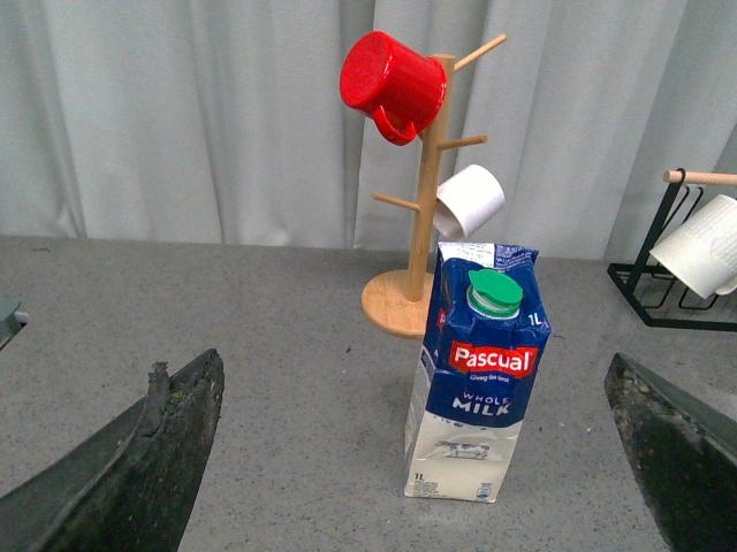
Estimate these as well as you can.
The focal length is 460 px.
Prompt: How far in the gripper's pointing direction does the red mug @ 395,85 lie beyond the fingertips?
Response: 13 in forward.

